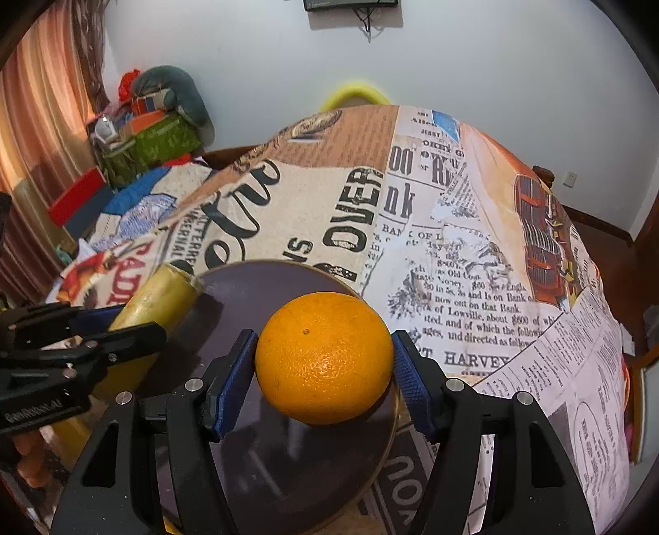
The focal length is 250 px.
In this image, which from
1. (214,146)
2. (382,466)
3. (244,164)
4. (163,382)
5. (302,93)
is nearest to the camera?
(382,466)

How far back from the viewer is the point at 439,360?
0.140m

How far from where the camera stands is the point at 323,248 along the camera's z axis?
22.8 centimetres

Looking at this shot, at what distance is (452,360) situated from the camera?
13.8 cm

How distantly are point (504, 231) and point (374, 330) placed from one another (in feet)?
0.721

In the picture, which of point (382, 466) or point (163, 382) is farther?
point (163, 382)

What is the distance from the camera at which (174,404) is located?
0.062 m

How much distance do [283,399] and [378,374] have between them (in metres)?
0.039

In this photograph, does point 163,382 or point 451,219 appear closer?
point 163,382

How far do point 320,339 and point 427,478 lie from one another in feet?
0.318

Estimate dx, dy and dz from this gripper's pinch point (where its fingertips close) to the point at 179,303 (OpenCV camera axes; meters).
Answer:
(-0.091, -0.017, 0.013)

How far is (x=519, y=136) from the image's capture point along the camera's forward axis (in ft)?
2.740

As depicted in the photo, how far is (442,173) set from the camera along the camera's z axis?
0.945 ft

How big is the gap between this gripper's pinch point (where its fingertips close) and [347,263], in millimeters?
101

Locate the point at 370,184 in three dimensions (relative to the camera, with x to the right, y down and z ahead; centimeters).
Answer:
(5.3, -9.8, 26.6)

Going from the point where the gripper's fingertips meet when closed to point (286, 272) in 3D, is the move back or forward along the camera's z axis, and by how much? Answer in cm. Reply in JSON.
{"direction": "forward", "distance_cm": 5.7}

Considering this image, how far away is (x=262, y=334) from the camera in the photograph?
0.109 m

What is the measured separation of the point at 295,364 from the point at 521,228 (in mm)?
280

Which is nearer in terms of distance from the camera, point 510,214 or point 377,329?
point 377,329

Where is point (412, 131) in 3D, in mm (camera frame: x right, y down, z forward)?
(137, -216, 327)

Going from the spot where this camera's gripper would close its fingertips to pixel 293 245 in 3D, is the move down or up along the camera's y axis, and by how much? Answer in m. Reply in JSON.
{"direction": "up", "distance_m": 0.062}

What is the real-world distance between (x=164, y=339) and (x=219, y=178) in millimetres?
391

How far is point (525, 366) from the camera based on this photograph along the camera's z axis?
12.0 cm

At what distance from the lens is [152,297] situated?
0.132m

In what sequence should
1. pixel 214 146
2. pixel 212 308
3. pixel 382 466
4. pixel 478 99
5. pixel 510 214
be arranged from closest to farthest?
pixel 382 466, pixel 212 308, pixel 510 214, pixel 478 99, pixel 214 146

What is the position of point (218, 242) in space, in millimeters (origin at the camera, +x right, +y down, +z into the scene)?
(-108, -33, 250)

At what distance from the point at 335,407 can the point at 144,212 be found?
0.840 metres
